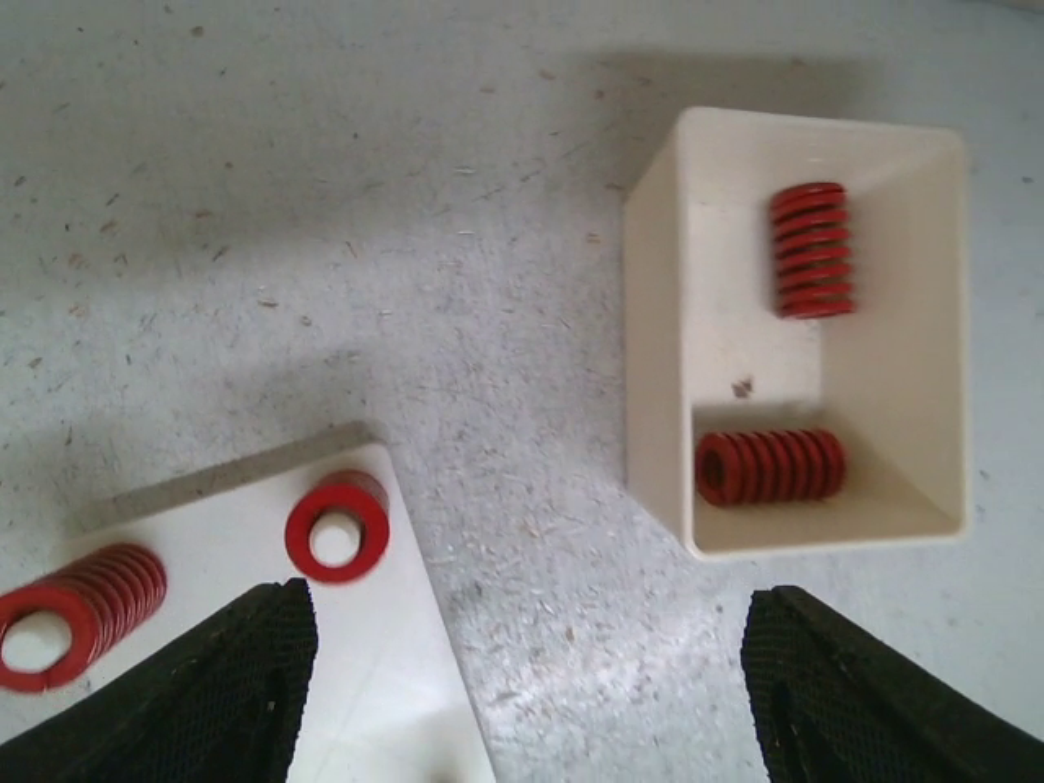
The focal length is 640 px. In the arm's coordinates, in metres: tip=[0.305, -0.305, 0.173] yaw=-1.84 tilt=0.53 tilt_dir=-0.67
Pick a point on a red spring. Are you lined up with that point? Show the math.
Red spring: pixel (809, 235)
Where the gripper would land: (449, 497)
Offset right in the image ≈ 0.145 m
Offset up in the image ≈ 0.105 m
Image right, in the arm's axes = (cos(yaw), sin(yaw)) = (cos(-1.84), sin(-1.84)) = (-0.266, -0.964)
Image up, in the arm's axes = (-sin(yaw), cos(yaw)) = (0.964, -0.266)
Move = offset right × image right + offset up × image up = 0.145 × (-0.266, -0.964) + 0.105 × (0.964, -0.266) = (0.063, -0.168) m
Goal = tip + move = (0.305, -0.305) + (0.063, -0.168) = (0.368, -0.473) m
Length of the move = √(0.063² + (-0.168)²) = 0.179 m
Lined up (within 0.02 m)? 0.179 ≥ 0.02, so no
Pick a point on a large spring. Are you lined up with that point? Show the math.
Large spring: pixel (106, 591)
Where the gripper would land: (449, 497)
Offset right in the image ≈ -0.104 m
Offset up in the image ≈ -0.018 m
Image right, in the arm's axes = (cos(yaw), sin(yaw)) = (cos(-1.84), sin(-1.84)) = (-0.266, -0.964)
Image up, in the arm's axes = (-sin(yaw), cos(yaw)) = (0.964, -0.266)
Move = offset right × image right + offset up × image up = -0.104 × (-0.266, -0.964) + (-0.018) × (0.964, -0.266) = (0.010, 0.105) m
Goal = tip + move = (0.305, -0.305) + (0.010, 0.105) = (0.315, -0.200) m
Length of the move = √(0.010² + 0.105²) = 0.105 m
Lined up (within 0.02 m)? 0.105 ≥ 0.02, so no
